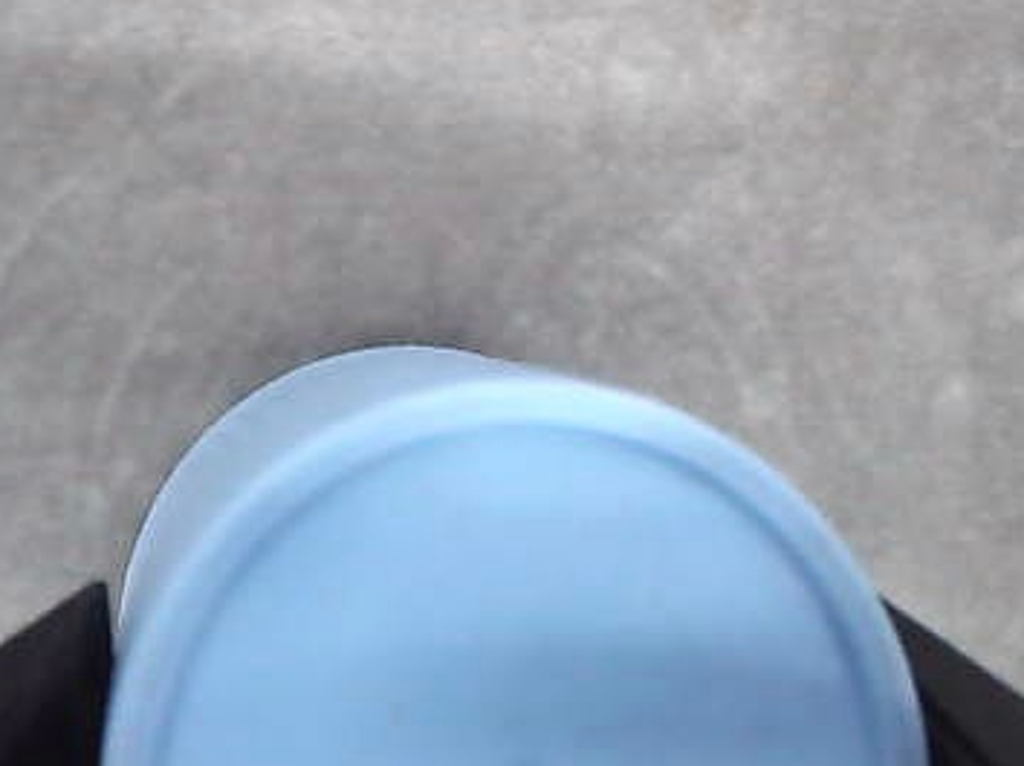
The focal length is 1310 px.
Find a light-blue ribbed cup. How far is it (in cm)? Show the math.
Location: (513, 700)
Edges: (117, 674), (906, 674)
Span in pixels = 906 - 117 = 789 px
True span ≈ 5.5 cm
Depth = focal length * true span / span in pixels = 1310 * 5.5 / 789 = 9.1 cm
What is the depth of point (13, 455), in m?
0.194
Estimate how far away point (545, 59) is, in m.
0.214
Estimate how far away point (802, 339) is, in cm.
21.3
